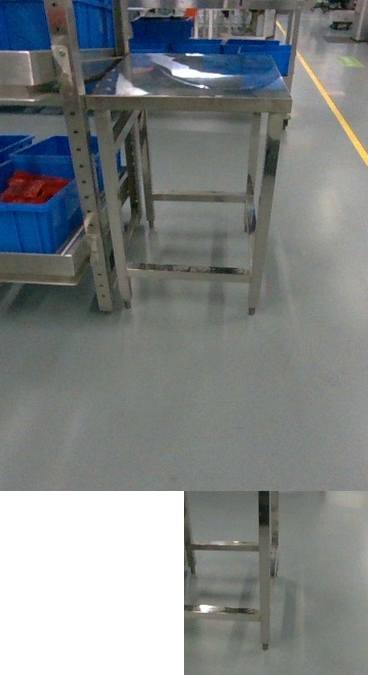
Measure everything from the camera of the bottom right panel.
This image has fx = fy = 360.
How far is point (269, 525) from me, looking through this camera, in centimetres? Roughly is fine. Approx. 119 centimetres.
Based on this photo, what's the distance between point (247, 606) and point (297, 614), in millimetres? Approx. 250 millimetres.
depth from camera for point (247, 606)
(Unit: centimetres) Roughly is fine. Approx. 178 centimetres.
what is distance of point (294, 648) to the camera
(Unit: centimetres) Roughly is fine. Approx. 154 centimetres.
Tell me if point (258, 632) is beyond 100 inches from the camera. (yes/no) No.
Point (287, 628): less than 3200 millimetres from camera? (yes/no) Yes.
